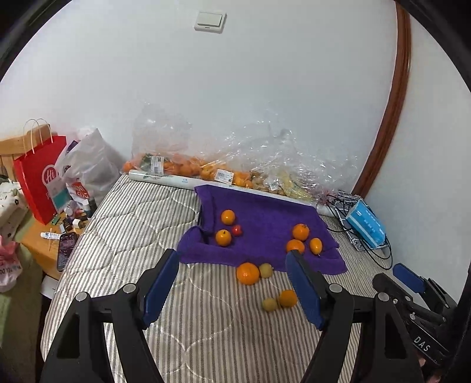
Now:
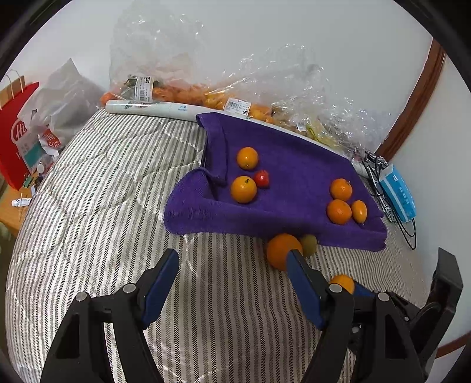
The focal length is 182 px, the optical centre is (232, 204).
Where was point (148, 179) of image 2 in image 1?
[165, 231]
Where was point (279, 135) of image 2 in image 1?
[253, 197]
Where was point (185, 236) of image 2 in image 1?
[188, 264]
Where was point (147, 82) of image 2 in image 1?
[159, 160]
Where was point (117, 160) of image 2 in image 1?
[143, 218]
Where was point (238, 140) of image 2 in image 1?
[223, 204]
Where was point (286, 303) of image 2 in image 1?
[250, 304]
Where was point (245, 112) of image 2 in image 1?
[230, 180]
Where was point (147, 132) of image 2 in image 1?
[161, 198]
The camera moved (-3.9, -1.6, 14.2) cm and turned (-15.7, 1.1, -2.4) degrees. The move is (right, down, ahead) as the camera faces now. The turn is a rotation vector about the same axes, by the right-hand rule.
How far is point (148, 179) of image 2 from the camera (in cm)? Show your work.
Same point in image 1: (165, 231)
Lens distortion: too large to triangulate
Depth by eye ≈ 21.7 cm
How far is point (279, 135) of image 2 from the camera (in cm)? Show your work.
Same point in image 1: (253, 197)
Lens distortion: too large to triangulate
Depth by eye ≈ 32.2 cm
